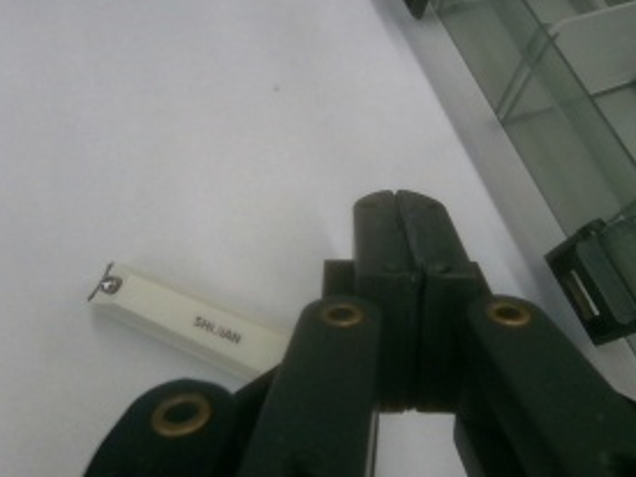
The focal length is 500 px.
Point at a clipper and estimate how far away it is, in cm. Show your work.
Position in the image: (188, 316)
Edge pixels: (177, 345), (197, 298)
Apparent size = √((197 - 177)² + (345 - 298)²) = 51 px
Actual size ≈ 1.2 cm
Depth = focal length · actual size / apparent size = 500 · 1.2 / 51 = 11.8 cm
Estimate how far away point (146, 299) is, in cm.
11.8
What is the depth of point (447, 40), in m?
0.174
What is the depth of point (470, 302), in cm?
7.3
